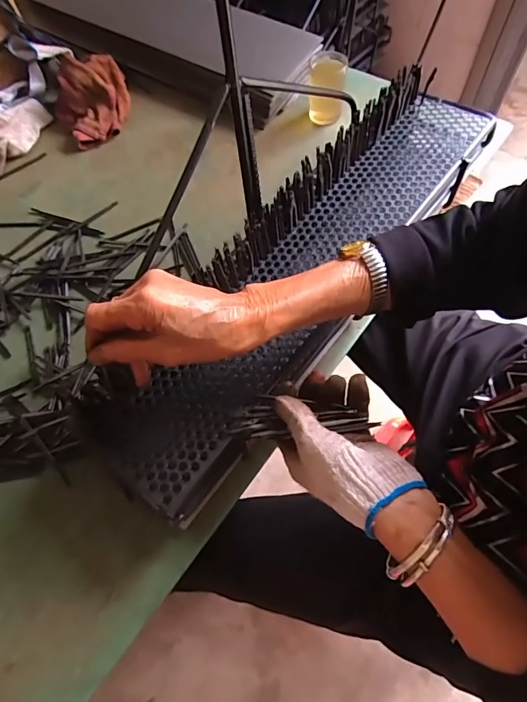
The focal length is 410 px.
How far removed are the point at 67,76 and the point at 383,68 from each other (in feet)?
3.50

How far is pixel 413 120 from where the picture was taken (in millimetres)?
538

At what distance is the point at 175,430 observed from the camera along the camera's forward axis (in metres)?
0.39

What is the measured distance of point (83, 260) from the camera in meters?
0.57

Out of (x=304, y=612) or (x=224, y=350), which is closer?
(x=224, y=350)

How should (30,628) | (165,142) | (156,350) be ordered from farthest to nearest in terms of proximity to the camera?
1. (165,142)
2. (30,628)
3. (156,350)

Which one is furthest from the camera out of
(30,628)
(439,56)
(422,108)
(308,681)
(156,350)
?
(439,56)

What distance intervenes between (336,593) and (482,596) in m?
0.24

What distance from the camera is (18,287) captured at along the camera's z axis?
561mm

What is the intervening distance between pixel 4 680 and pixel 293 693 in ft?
2.23

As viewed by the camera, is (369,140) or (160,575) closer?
(160,575)

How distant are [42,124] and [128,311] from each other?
662mm

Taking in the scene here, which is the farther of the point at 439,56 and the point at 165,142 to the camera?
the point at 439,56

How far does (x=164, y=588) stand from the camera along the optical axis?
400 millimetres

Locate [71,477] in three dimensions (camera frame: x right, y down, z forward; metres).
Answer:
(-0.207, 0.137, 0.446)

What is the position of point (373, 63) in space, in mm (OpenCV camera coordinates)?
(340, -895, 1280)

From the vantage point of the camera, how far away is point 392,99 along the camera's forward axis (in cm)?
49.5

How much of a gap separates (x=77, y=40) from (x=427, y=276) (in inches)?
37.81

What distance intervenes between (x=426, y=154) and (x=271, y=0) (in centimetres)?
97.5

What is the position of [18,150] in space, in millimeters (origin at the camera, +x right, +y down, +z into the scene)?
(-412, -338, 694)

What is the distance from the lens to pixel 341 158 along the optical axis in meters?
0.48

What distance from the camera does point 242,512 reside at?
20.60 inches

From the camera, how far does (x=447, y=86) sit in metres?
1.58
